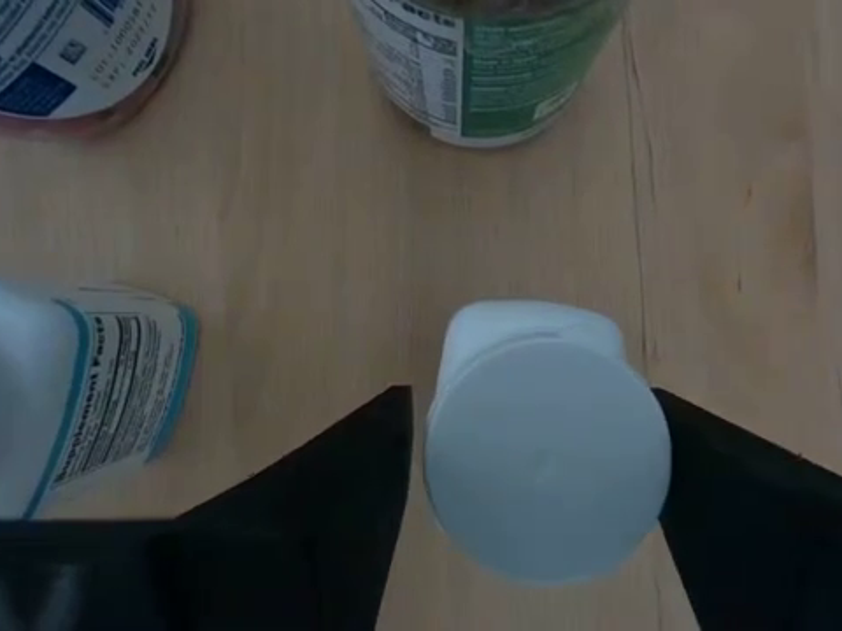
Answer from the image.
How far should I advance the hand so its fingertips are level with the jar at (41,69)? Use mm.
Still 44 mm.
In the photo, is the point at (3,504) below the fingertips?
Yes.
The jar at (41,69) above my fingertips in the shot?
Yes.
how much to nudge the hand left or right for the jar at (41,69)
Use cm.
It's 11.1 cm left.
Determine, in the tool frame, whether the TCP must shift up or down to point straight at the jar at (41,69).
Go up.
